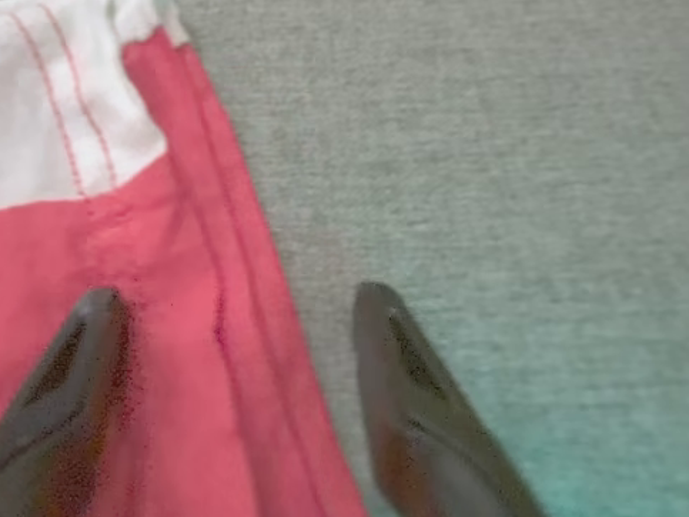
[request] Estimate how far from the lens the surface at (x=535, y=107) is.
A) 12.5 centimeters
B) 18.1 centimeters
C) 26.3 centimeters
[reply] A) 12.5 centimeters
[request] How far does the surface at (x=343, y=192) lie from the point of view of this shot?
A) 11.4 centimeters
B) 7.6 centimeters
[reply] A) 11.4 centimeters
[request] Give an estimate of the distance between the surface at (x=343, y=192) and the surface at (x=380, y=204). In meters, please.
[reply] 0.006 meters
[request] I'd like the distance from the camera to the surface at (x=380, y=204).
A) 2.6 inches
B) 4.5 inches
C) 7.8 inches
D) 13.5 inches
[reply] B) 4.5 inches
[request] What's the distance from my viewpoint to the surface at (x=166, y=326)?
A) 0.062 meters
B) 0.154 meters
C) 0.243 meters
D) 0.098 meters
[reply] D) 0.098 meters
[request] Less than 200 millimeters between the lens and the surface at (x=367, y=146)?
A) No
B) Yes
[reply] B) Yes
